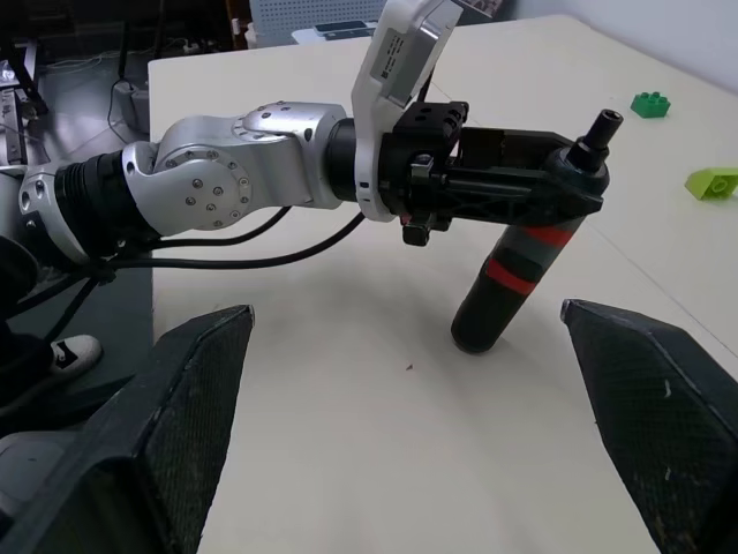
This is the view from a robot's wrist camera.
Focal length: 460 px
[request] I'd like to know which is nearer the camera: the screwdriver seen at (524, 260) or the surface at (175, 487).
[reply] surface at (175, 487)
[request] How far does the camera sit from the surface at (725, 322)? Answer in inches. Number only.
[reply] 13.2
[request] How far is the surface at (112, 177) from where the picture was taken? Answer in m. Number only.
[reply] 0.253
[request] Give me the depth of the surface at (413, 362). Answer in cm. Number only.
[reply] 30.3
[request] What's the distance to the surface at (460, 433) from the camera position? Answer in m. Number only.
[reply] 0.268
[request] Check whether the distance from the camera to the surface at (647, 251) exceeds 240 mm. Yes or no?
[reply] Yes
